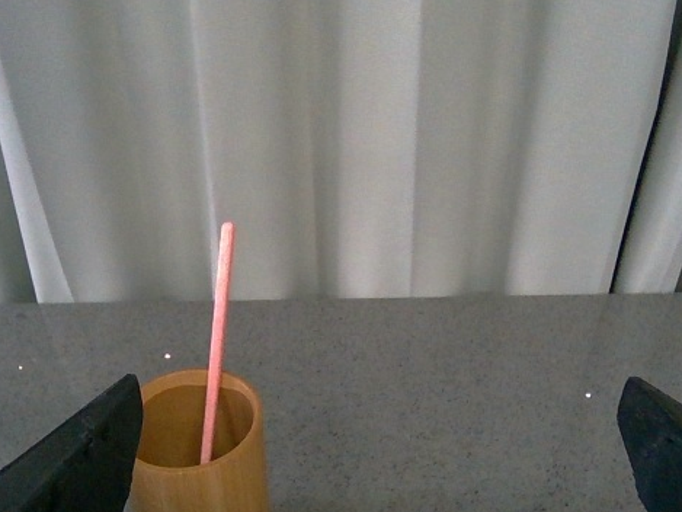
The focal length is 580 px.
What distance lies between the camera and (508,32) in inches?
21.15

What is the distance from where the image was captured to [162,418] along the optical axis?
0.33 m

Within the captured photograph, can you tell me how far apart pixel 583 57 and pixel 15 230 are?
24.44 inches

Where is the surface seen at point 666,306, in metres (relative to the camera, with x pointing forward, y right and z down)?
(0.646, 0.359, 0.056)

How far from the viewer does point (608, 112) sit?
56.7 centimetres

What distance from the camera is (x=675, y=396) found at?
52.3 centimetres

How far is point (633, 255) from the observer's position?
661mm

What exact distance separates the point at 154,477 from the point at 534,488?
0.942ft

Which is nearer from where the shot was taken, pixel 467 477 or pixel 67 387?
pixel 467 477

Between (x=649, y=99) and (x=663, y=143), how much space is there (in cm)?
5.5

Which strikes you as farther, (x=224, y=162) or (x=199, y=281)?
(x=199, y=281)

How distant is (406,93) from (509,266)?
245 mm

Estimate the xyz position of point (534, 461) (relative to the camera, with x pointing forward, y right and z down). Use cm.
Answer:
(45.4, 15.1, 16.1)

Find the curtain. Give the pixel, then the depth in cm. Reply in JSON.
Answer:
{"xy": [438, 95], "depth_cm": 54.6}

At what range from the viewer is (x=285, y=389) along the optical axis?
20.74 inches

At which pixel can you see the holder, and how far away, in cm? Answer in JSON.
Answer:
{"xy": [201, 493], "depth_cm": 28.7}

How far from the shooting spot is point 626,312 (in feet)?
2.09

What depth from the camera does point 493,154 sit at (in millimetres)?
603

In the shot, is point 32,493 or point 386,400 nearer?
point 32,493
